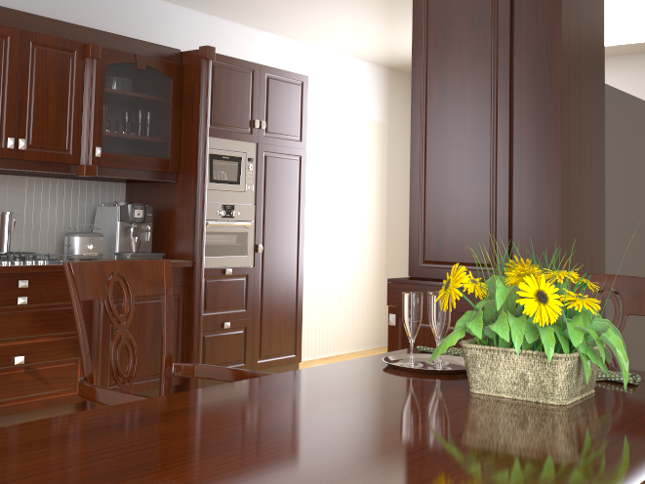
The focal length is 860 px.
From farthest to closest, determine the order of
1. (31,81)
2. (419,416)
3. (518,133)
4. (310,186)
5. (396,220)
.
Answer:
(396,220), (310,186), (31,81), (518,133), (419,416)

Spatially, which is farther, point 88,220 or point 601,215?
point 88,220

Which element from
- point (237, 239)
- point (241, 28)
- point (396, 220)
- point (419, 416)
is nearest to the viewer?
point (419, 416)

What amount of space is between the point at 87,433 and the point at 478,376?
2.23 feet

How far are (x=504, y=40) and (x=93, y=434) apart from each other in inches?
122

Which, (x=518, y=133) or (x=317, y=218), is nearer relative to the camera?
(x=518, y=133)

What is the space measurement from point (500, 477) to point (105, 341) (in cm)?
364

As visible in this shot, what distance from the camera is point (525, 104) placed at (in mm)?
3785

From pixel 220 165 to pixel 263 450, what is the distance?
405 centimetres

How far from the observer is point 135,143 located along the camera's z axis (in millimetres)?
4664

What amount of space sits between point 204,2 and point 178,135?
1056 mm

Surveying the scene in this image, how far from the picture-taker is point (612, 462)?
1.11m

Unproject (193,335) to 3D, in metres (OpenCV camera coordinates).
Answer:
(-0.72, 0.51, 4.85)

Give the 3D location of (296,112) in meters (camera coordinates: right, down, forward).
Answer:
(-0.17, -0.85, 5.61)

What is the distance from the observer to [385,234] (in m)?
7.65

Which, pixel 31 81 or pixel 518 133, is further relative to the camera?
pixel 31 81

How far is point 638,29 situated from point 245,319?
11.1ft

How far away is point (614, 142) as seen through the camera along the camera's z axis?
14.0 ft

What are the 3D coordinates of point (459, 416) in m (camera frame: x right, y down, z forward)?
(0.20, 0.26, 1.34)

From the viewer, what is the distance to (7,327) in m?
3.94

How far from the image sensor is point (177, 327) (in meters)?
4.82

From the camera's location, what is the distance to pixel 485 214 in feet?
12.7

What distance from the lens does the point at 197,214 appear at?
484 cm
